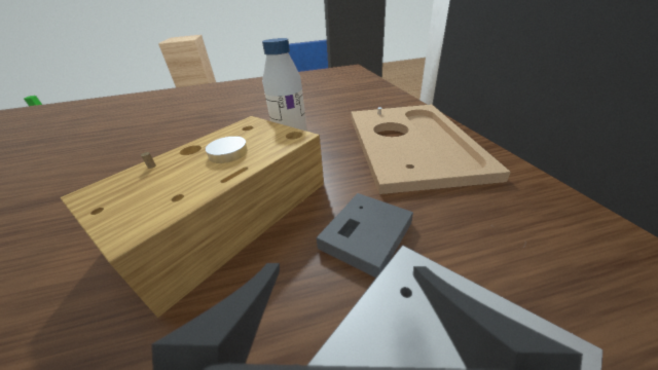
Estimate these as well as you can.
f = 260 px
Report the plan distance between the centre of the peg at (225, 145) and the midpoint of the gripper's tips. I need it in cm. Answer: 16.4
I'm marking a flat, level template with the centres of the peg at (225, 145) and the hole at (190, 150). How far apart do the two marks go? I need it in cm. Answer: 4.3
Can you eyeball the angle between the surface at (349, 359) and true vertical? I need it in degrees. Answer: 90
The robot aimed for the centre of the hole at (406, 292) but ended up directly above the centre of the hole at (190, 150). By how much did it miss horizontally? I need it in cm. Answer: 22.7
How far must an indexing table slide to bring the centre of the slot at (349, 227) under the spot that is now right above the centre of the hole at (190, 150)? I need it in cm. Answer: 16.6
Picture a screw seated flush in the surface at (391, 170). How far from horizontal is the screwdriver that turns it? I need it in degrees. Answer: 90
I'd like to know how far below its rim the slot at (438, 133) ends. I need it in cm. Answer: 1.0
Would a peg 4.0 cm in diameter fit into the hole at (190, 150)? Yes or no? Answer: no
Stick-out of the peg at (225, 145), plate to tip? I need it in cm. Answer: 0.9
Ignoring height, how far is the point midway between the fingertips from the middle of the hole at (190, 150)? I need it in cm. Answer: 20.1
